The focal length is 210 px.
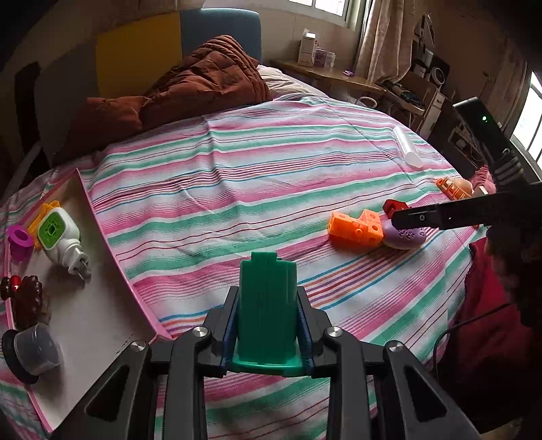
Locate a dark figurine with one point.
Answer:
[27,301]

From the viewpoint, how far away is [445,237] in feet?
0.748

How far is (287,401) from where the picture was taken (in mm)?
116

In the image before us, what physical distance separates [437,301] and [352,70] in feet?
5.749

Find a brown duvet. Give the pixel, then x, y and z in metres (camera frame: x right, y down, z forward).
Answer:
(190,85), at (-0.155, -0.308, 0.321)

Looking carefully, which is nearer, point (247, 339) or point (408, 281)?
point (247, 339)

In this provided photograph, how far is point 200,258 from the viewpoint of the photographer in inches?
7.20

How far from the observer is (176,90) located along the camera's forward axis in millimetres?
308

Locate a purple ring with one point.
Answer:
(20,237)

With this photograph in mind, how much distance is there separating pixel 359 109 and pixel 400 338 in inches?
24.67

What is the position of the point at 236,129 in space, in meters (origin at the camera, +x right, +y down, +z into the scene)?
(-0.053, -0.191, 0.334)

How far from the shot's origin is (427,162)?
382 millimetres

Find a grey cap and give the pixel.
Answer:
[37, 349]

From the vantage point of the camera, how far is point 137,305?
14.4 cm

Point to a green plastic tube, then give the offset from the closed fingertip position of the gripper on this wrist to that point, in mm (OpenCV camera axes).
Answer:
(266, 305), offset (0, -4, -41)

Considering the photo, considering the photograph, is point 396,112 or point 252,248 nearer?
point 252,248

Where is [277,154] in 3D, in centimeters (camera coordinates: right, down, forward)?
(1.7, -12.5, 30.0)

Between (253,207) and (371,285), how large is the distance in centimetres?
14.9

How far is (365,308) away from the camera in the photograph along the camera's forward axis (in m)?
0.167

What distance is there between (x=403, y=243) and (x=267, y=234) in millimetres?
151

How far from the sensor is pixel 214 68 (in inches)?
14.99

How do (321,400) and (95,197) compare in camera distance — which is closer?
(321,400)
